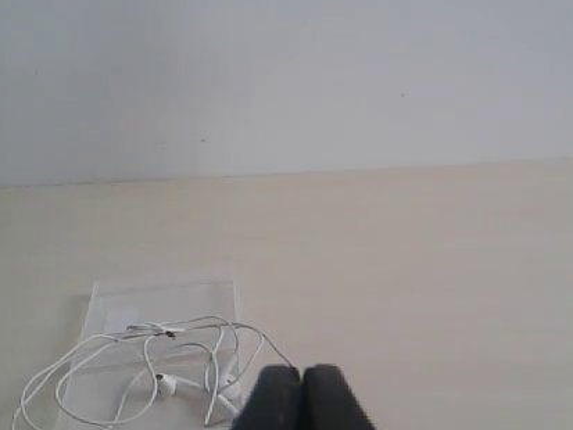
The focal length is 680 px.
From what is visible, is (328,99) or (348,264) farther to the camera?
(328,99)

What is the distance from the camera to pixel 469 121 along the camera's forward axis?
2.300ft

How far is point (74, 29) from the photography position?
670mm

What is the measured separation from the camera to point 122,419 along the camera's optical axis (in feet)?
1.36

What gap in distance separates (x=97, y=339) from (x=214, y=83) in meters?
0.31

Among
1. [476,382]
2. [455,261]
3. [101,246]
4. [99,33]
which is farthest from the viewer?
[99,33]

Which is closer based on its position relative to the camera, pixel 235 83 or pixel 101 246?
pixel 101 246

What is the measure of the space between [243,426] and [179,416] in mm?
337

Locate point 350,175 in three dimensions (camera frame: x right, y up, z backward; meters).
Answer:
(0.067, 0.041, -0.716)

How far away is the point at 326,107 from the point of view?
27.51 inches

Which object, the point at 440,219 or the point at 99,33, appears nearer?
the point at 440,219

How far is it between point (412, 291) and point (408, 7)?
0.29 m

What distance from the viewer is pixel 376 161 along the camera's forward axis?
0.73 metres

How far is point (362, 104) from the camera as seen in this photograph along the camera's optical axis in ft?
2.28

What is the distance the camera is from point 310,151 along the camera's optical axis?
2.375ft

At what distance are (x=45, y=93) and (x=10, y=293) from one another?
0.24 meters

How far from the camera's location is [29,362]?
472 millimetres

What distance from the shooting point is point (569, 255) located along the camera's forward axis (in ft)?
1.79

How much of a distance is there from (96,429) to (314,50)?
16.28 inches

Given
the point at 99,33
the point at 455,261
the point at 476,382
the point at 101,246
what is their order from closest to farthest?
the point at 476,382, the point at 455,261, the point at 101,246, the point at 99,33

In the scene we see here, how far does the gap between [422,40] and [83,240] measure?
0.37 m

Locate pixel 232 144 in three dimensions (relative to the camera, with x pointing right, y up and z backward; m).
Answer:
(-0.057, 0.074, -0.723)

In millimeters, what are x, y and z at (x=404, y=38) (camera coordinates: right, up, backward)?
(114, 170, -661)
